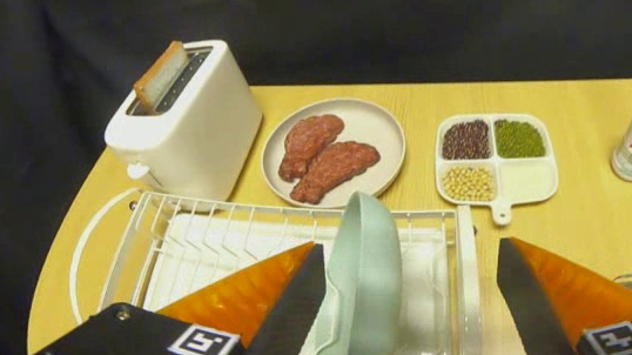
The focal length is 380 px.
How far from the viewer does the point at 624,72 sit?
56.0 centimetres

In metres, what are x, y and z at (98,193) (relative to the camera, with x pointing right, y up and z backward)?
(-0.393, -0.056, -0.610)

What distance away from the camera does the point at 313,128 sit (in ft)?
1.838

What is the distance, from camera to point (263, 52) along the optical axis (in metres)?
0.690

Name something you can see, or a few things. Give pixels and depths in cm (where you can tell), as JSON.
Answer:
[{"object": "pale green plate", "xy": [361, 297]}, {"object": "white dish rack", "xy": [466, 292], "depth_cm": 25.5}]

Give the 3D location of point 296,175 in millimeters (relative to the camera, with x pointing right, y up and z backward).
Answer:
(-27, 2, -529)

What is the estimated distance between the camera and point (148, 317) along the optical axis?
0.091 m

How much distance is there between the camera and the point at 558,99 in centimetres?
50.0

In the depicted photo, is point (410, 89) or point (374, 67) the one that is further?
point (374, 67)

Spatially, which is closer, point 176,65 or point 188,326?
point 188,326

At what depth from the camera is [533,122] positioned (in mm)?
469

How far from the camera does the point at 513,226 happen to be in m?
0.405

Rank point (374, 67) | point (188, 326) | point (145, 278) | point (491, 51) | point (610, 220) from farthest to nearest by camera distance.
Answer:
point (374, 67) → point (491, 51) → point (145, 278) → point (610, 220) → point (188, 326)

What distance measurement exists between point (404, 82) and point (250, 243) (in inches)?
17.98

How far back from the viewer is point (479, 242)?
0.406 meters

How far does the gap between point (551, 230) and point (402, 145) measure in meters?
0.231

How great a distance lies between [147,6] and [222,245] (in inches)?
20.75

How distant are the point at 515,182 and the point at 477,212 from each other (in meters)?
0.063
